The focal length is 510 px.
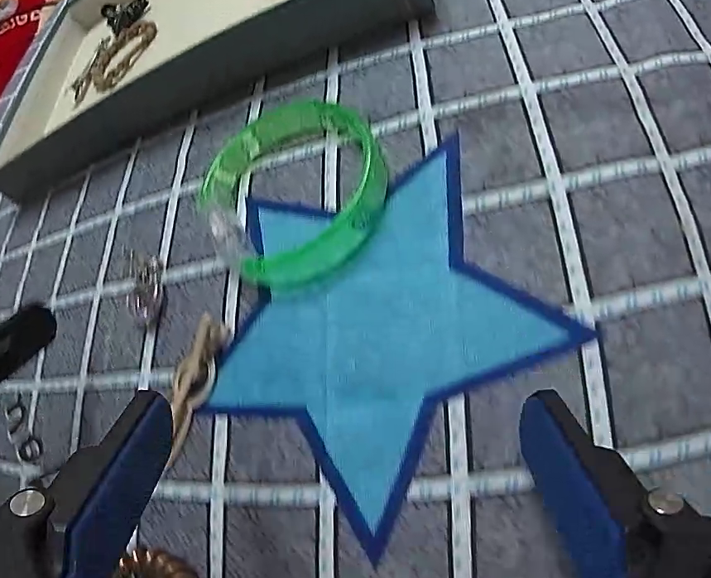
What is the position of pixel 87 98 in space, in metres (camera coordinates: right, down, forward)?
(-0.184, -0.129, 0.298)

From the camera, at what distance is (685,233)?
128 mm

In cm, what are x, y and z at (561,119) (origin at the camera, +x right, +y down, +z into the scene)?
(7.2, -5.8, 15.9)

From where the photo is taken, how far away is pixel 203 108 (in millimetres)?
239

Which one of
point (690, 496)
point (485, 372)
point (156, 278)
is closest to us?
point (690, 496)

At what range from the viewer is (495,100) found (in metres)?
0.173

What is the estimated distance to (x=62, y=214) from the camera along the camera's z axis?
256mm

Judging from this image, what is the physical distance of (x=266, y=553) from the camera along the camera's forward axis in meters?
0.139

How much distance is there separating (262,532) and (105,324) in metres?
0.118

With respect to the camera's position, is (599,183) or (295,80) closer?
(599,183)

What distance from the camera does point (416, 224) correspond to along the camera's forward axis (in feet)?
0.542

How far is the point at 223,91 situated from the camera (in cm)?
23.3

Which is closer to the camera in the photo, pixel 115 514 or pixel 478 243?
pixel 115 514

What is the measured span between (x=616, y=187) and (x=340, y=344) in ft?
0.329

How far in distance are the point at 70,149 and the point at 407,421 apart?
236mm

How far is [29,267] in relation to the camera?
25.1 cm

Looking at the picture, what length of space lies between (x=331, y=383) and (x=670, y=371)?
9.9 centimetres

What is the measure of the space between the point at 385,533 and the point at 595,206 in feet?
0.374

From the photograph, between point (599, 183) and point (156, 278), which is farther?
point (156, 278)

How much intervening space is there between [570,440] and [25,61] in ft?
1.933

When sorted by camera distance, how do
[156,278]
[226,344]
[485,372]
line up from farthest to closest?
[156,278] > [226,344] > [485,372]

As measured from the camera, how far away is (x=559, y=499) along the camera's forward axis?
89mm

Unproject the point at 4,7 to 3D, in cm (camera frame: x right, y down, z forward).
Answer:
(-94.7, -74.8, 97.4)
